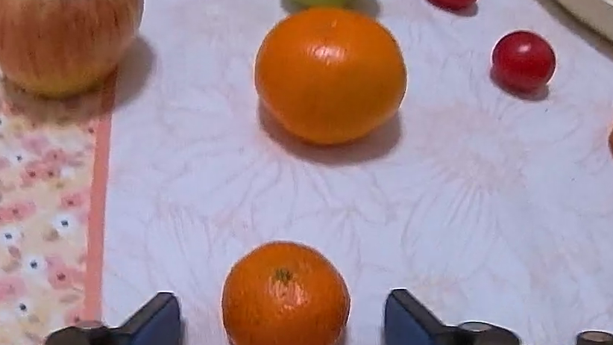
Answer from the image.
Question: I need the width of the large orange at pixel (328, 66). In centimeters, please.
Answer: 5.7 cm.

